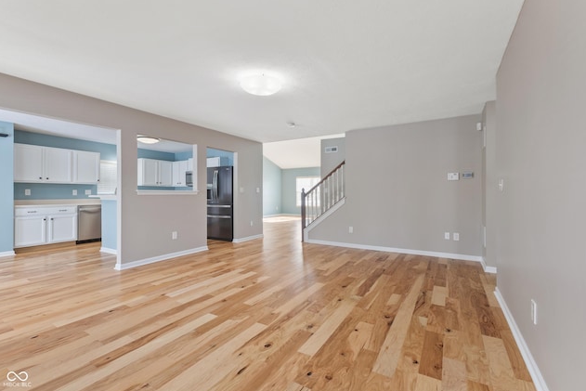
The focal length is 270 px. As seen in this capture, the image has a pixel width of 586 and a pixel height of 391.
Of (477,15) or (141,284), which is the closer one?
(477,15)

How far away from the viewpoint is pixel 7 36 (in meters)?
2.15

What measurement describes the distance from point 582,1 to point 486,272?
3.48 metres

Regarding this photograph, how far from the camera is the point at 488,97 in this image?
351cm

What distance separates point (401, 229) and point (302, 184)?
8348 mm

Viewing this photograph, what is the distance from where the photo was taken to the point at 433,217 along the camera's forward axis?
4.61 meters

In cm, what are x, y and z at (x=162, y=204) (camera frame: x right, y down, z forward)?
(-215, 15, 441)

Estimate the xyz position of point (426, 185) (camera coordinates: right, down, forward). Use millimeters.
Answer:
(2334, -180, 4666)

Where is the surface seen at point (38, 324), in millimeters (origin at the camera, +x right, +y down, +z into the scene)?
(-2093, 1062, 2214)

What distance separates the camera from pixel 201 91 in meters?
3.31

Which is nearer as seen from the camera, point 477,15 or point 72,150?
point 477,15

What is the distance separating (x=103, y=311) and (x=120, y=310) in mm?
143

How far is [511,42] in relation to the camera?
2.16 m

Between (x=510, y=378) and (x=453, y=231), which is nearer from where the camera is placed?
(x=510, y=378)

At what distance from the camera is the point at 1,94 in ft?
9.16

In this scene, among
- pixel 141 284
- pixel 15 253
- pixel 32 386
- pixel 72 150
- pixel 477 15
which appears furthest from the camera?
pixel 72 150

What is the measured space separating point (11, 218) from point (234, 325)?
17.0 ft

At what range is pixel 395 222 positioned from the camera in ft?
16.2

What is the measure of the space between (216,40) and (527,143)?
243 cm

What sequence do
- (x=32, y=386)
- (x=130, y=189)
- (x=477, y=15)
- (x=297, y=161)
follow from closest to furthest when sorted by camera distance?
(x=32, y=386) < (x=477, y=15) < (x=130, y=189) < (x=297, y=161)

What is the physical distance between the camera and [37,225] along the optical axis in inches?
201

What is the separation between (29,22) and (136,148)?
217 cm

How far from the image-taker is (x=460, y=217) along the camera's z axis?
4.41 meters
